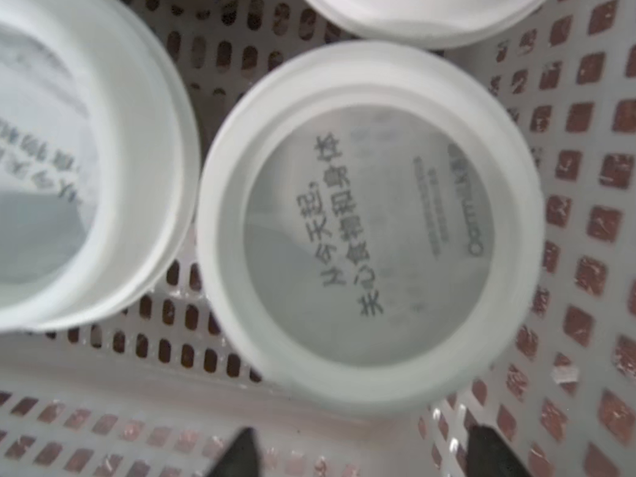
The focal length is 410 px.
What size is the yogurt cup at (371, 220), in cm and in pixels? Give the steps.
Actual size ~ 6.8 cm
Endpoints: (342, 410), (398, 45)
Size in pixels = sqrt((398 - 342)**2 + (410 - 45)**2) = 369 px
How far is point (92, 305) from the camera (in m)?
0.090
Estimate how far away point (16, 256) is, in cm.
8.8
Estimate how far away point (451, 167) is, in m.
0.082
